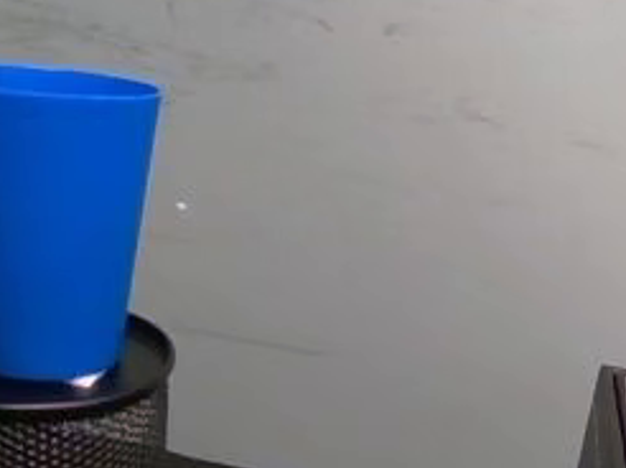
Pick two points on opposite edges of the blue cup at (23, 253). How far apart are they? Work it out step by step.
True span ≈ 9.3 cm
Edge pixels: (10, 378), (43, 69)
Span in the image = sqrt((43 - 10)^2 + (378 - 69)^2) = 311 px
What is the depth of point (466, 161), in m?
0.645
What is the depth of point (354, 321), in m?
0.700
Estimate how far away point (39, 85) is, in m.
0.296
